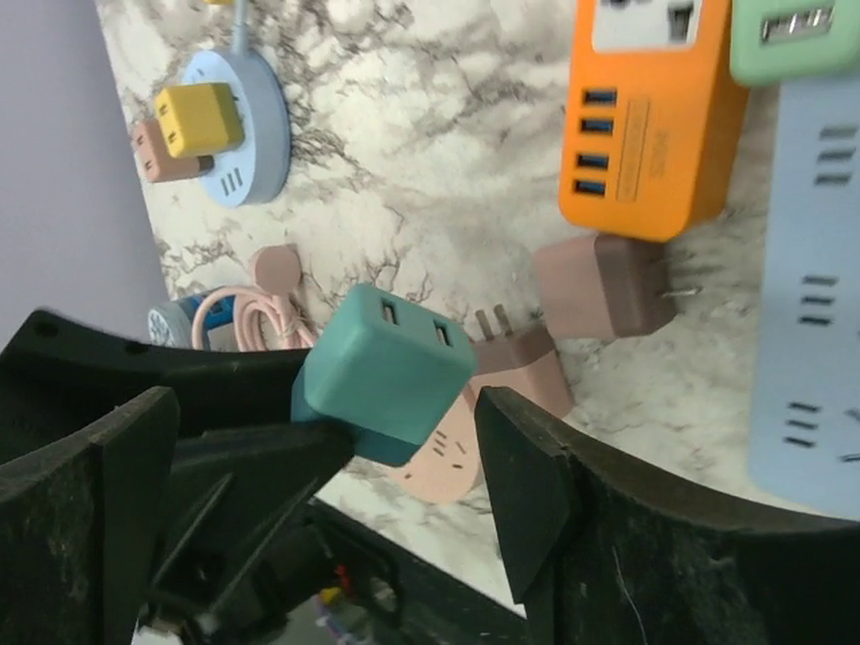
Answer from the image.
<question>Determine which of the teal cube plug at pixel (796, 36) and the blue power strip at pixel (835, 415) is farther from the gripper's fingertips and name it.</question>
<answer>blue power strip</answer>
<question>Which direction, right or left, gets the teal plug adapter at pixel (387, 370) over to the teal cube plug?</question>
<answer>right</answer>
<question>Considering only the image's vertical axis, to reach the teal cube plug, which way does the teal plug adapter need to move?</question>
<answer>up</answer>
